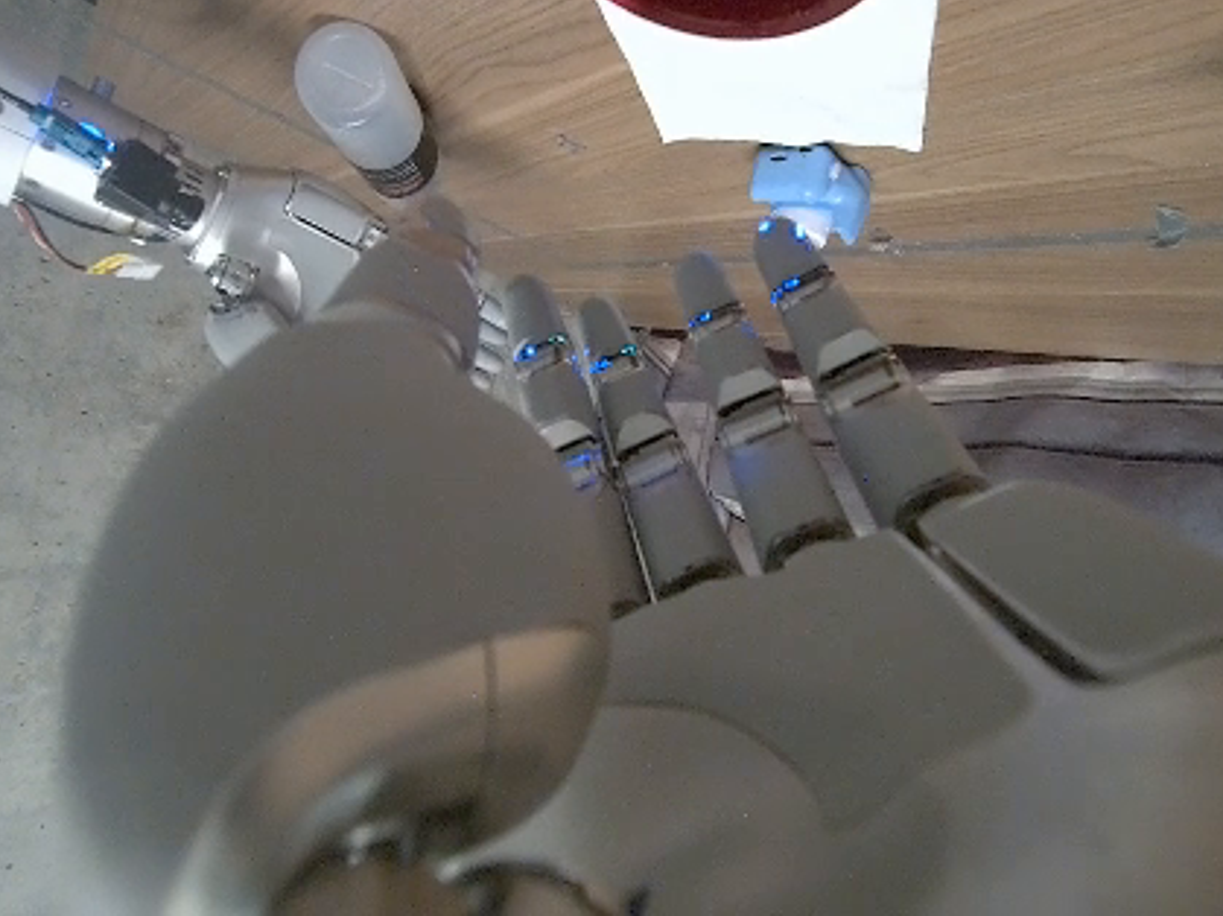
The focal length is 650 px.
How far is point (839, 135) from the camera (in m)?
0.363
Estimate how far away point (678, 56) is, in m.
0.328
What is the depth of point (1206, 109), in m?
0.273
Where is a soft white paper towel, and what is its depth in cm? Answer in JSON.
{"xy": [830, 83], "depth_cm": 31.8}
